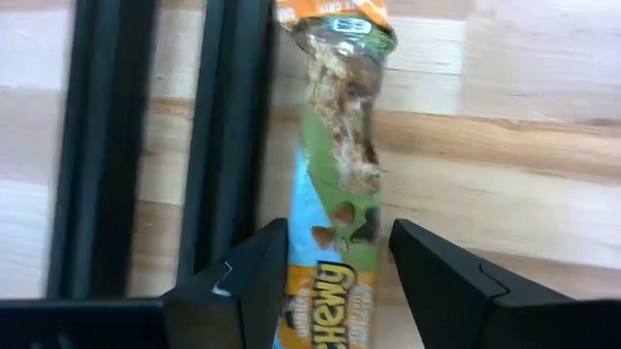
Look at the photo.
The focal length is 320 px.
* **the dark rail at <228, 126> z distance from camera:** 10.8 cm
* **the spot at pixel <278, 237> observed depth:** 9.0 cm
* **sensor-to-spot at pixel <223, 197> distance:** 10.9 cm
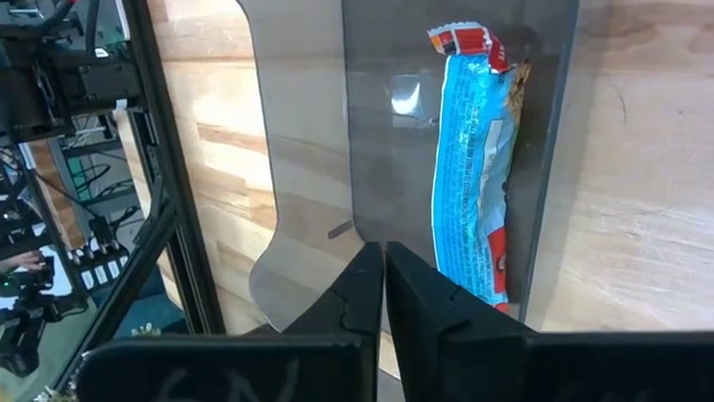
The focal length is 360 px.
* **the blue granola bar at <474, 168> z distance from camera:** 14.1 cm
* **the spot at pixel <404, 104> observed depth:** 18.9 cm
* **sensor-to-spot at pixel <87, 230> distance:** 122.4 cm
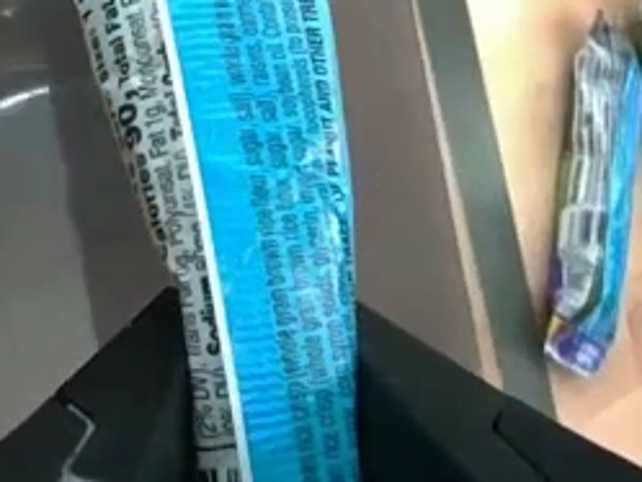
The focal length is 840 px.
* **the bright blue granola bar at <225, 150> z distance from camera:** 8.3 cm
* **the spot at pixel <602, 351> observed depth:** 32.5 cm
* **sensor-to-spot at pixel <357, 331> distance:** 9.3 cm
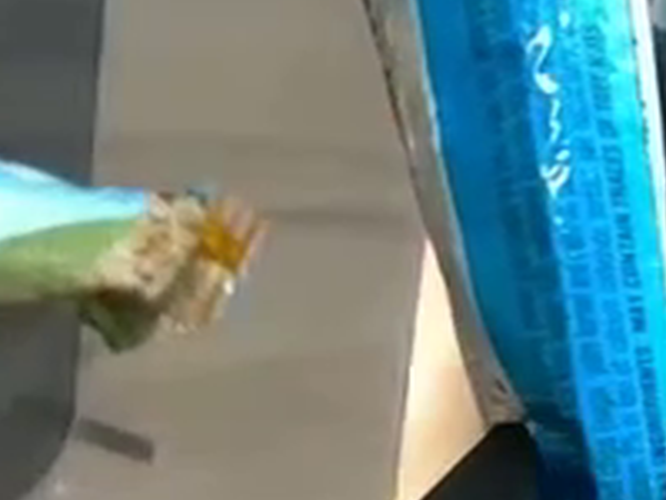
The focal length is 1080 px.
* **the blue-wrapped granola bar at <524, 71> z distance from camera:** 9.3 cm
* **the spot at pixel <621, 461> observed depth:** 8.8 cm
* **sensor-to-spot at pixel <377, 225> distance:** 32.1 cm
